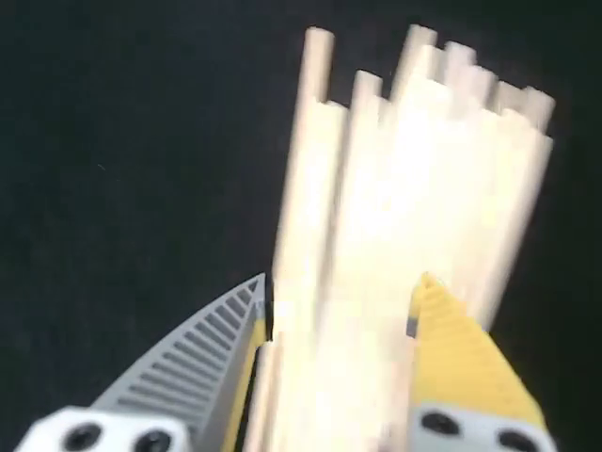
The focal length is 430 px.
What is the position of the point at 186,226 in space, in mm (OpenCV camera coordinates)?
(-39, 2, 162)

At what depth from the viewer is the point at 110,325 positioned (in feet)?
0.523

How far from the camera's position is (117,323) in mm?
159

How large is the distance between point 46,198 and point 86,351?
0.059 meters

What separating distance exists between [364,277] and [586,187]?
0.314 ft

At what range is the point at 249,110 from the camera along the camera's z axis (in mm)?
163

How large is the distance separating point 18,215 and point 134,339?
0.063m

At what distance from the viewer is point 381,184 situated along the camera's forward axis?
15.4 cm

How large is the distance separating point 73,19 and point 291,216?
11.0cm

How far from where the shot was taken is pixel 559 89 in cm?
16.6

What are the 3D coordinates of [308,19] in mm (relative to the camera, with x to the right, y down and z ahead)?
(7, -77, 164)

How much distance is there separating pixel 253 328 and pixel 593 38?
0.172 meters

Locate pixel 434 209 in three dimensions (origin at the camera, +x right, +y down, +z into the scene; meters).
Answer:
(0.052, -0.004, 0.154)

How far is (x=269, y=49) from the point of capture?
0.163 m

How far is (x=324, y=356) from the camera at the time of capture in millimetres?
154

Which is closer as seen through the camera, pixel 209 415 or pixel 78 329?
pixel 209 415

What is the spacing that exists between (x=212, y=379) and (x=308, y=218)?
7.8 centimetres

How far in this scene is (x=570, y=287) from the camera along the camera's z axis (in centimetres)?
16.6

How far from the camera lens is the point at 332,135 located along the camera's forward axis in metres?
0.159

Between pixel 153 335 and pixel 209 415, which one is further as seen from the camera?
pixel 153 335
